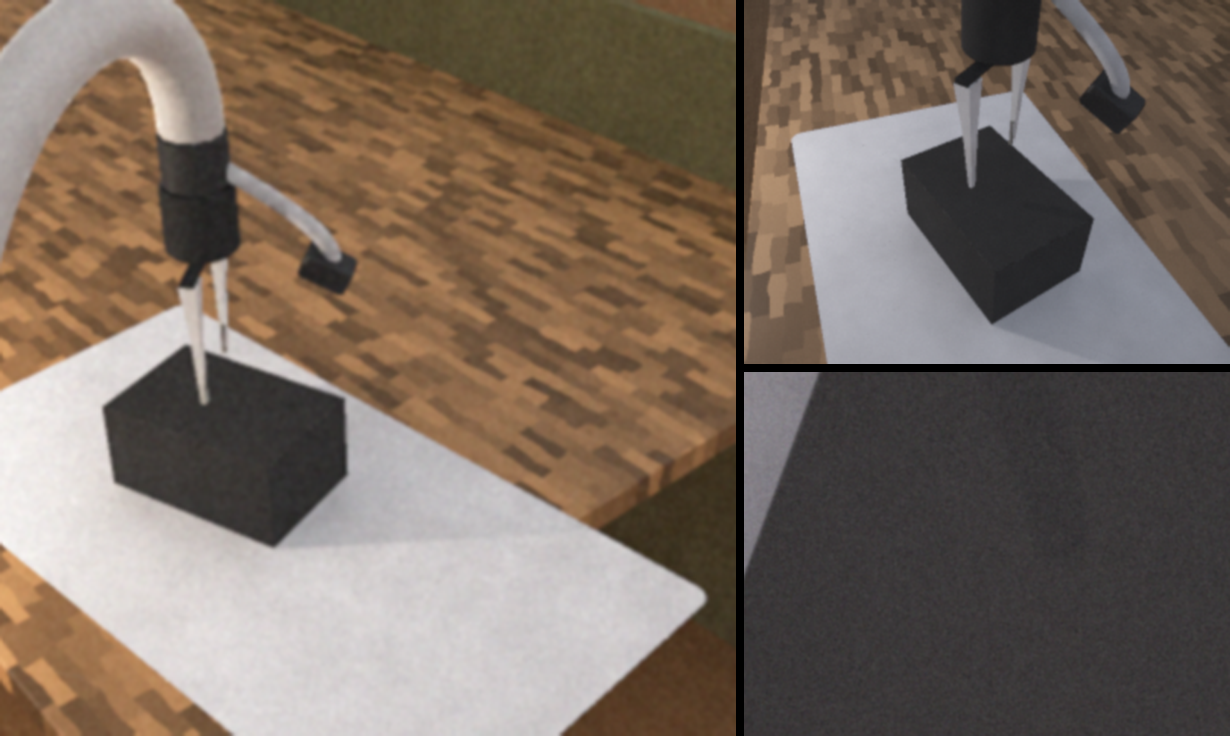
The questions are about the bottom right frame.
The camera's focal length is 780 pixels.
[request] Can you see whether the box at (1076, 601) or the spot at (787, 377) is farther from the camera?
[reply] The farther one is the spot at (787, 377).
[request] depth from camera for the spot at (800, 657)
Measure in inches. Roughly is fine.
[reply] It's roughly 5 in from the lens.
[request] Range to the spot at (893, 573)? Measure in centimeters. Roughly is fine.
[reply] 13 cm, roughly.
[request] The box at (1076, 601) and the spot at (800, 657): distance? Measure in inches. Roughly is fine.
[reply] Roughly 2 in in a straight line.
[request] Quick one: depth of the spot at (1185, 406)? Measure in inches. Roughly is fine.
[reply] The spot at (1185, 406) sits about 5 in away.
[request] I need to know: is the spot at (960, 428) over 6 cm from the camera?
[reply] Yes.
